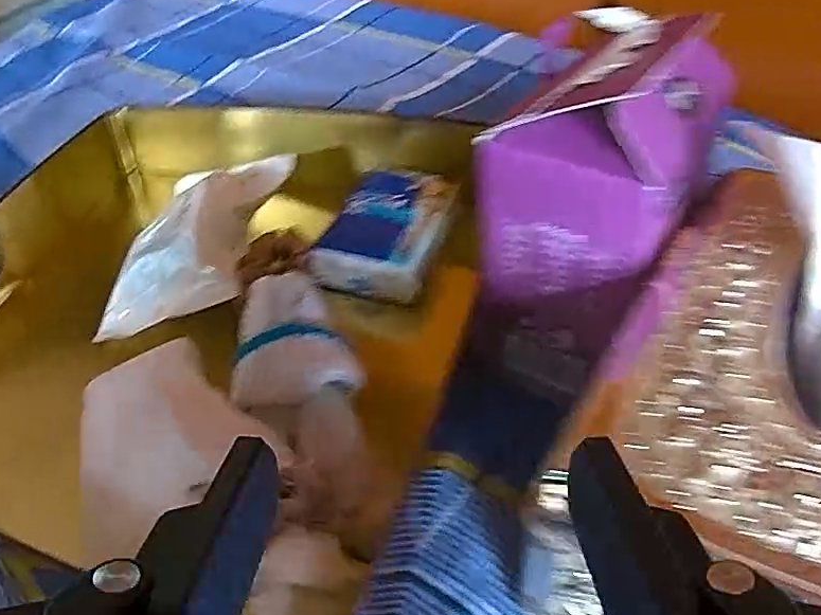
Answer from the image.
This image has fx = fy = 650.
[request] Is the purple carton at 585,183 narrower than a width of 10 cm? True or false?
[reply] True
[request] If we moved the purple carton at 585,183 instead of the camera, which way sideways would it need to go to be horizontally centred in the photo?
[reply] Left
